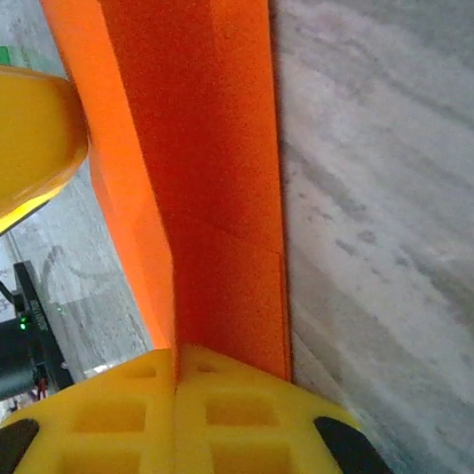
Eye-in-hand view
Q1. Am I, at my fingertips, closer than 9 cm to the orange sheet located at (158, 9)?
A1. yes

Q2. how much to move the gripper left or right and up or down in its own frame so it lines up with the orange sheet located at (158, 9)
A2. 0.3 cm left; 6.9 cm up

